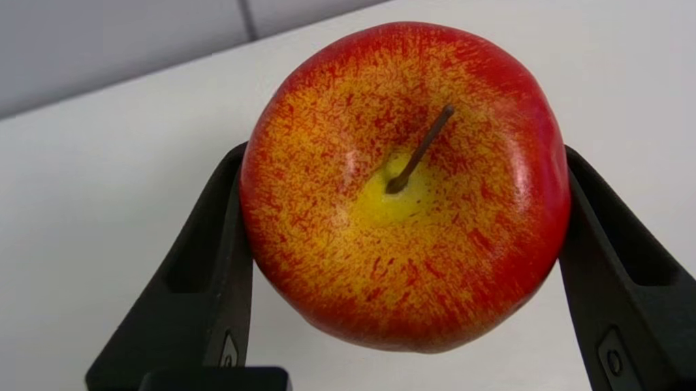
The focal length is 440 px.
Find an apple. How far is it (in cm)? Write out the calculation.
Position in the image: (408, 267)
Edges: (365, 30), (445, 349)
Size in the image = √((445 − 365)² + (349 − 30)²) = 329 px
Physical size ≈ 6.6 cm
Depth = focal length × physical size / size in the image = 440 × 6.6 / 329 = 8.8 cm
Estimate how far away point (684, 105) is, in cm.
28.5
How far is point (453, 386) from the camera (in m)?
0.21
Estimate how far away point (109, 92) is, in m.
0.26
